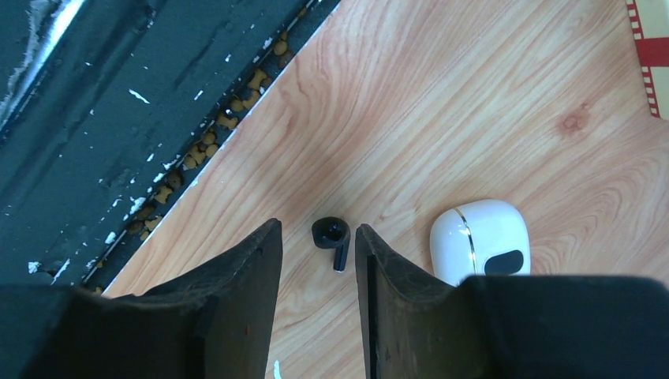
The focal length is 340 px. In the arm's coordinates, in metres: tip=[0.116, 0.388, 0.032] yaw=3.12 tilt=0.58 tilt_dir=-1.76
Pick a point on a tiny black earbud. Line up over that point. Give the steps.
Tiny black earbud: pixel (330, 232)
Where the gripper would land: (315, 213)
Error right in the image ~ 0.007 m
Error up in the image ~ -0.007 m
Image right, in the arm's axes = (cos(yaw), sin(yaw)) = (cos(3.12), sin(3.12)) = (-1.000, 0.022)
Image up, in the arm's axes = (-sin(yaw), cos(yaw)) = (-0.022, -1.000)
Move = error right * image right + error up * image up = 0.007 * (-1.000, 0.022) + (-0.007) * (-0.022, -1.000) = (-0.007, 0.007) m
Goal = tip + move = (0.116, 0.388) + (-0.007, 0.007) = (0.109, 0.395) m
Distance to move = sqrt((-0.007)**2 + 0.007**2) = 0.010 m
Lined up before the move (within 0.02 m)? 0.010 < 0.02, so yes
